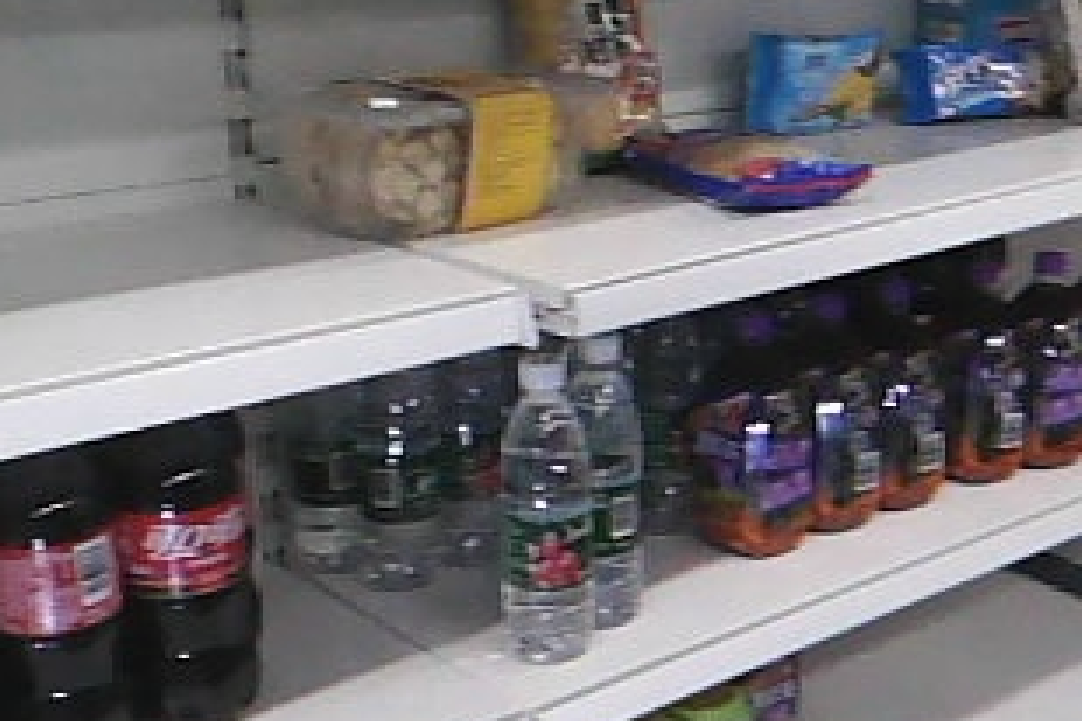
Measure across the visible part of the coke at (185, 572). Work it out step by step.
True size ≈ 7.6 cm
Edge pixels: (124, 576), (250, 568)
Apparent size = √((250 − 124)² + (576 − 568)²) = 126 px
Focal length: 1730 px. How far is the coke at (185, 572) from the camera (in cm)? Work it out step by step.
Distance from the camera = focal length × true size / apparent size = 1730 × 7.6 / 126 = 104.3 cm
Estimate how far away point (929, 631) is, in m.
1.857
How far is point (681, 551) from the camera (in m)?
1.428
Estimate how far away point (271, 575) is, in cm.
135.2
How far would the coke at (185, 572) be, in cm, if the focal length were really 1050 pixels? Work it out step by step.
Distance from the camera = focal length × true size / apparent size = 1050 × 7.6 / 126 = 63.3 cm
